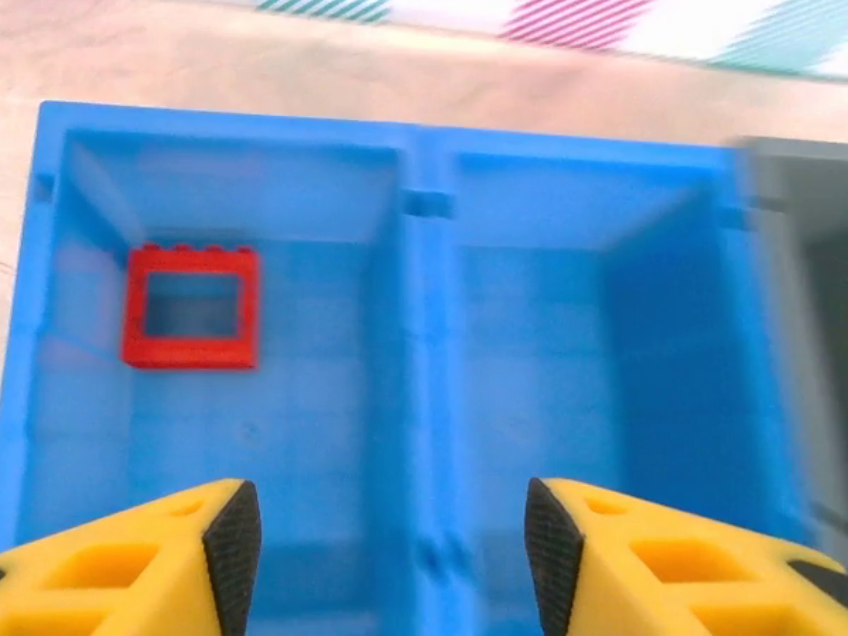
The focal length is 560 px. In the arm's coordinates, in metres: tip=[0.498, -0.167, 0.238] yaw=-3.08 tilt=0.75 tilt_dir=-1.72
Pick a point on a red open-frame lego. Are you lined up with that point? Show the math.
Red open-frame lego: pixel (190, 305)
Where the gripper would land if lowered straight down: (314, 474)
Gap right in the picture ≈ -0.070 m
Gap up in the picture ≈ 0.089 m
Picture right, in the arm's axes = (cos(yaw), sin(yaw)) = (cos(-3.08), sin(-3.08)) = (-0.998, -0.062)
Picture up, in the arm's axes = (-sin(yaw), cos(yaw)) = (0.062, -0.998)
Move = gap right · picture right + gap up · picture up = -0.070 · (-0.998, -0.062) + 0.089 · (0.062, -0.998) = (0.075, -0.084) m
Goal = tip + move = (0.498, -0.167) + (0.075, -0.084) = (0.573, -0.251) m
Distance to move = √(0.075² + (-0.084)²) = 0.113 m
Lined up (within 0.02 m)? 0.113 ≥ 0.02, so no
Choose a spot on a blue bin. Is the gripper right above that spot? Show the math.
Blue bin: pixel (424, 311)
Where the gripper would land if lowered straight down: (314, 474)
Gap right in the picture ≈ 0.035 m
Gap up in the picture ≈ 0.063 m
Picture right, in the arm's axes = (cos(yaw), sin(yaw)) = (cos(-3.08), sin(-3.08)) = (-0.998, -0.062)
Picture up, in the arm's axes = (-sin(yaw), cos(yaw)) = (0.062, -0.998)
Move = gap right · picture right + gap up · picture up = 0.035 · (-0.998, -0.062) + 0.063 · (0.062, -0.998) = (-0.031, -0.065) m
Goal = tip + move = (0.498, -0.167) + (-0.031, -0.065) = (0.467, -0.232) m
Distance to move = √((-0.031)² + (-0.065)²) = 0.072 m
Lined up (within 0.02 m)? 0.072 ≥ 0.02, so no
